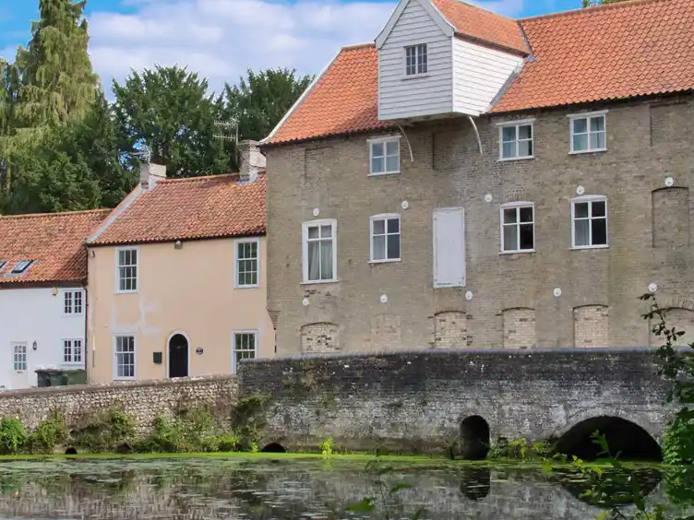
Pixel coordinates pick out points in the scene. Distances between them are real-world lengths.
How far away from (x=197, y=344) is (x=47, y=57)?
2903 cm

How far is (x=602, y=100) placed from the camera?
112ft

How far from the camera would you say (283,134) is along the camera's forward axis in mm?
39253

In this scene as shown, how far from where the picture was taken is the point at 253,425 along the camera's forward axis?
33309mm

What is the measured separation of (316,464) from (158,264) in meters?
14.3

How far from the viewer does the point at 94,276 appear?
4433cm

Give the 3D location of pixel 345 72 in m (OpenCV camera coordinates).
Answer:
(-0.04, -4.66, 40.20)

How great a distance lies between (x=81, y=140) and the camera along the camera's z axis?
58968 mm

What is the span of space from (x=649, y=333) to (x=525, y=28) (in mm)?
9032

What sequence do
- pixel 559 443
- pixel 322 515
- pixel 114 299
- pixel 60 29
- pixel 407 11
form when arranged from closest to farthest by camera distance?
1. pixel 322 515
2. pixel 559 443
3. pixel 407 11
4. pixel 114 299
5. pixel 60 29

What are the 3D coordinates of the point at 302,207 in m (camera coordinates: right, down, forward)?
(-1.08, -1.25, 39.02)

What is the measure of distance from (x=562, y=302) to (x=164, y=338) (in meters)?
12.5

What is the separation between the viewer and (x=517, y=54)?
122 ft

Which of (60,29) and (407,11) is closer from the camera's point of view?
(407,11)

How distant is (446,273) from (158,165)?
50.8 feet

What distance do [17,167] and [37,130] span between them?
9.65 feet

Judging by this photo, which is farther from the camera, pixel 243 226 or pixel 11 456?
pixel 243 226

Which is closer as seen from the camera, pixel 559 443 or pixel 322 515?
pixel 322 515

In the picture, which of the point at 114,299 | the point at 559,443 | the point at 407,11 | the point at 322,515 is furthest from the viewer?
the point at 114,299

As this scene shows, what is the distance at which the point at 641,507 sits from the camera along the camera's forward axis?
8258mm

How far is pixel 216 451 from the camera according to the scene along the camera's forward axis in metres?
33.0

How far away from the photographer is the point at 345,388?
106 ft

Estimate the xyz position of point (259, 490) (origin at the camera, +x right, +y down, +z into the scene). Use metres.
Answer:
(-1.33, 3.50, 24.69)
